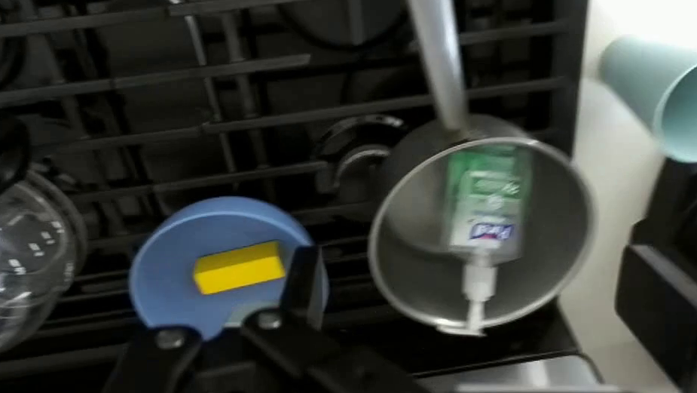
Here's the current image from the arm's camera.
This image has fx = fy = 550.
| depth to the surface at (348, 38) | 46.4 cm |
| the surface at (678, 50) depth value | 42.0 cm |
| the yellow block near (239, 266) camera distance | 53.3 cm |
| the yellow block near (239, 266) distance from the surface at (331, 321) | 14.4 cm |
| camera depth of the surface at (126, 58) | 48.7 cm |
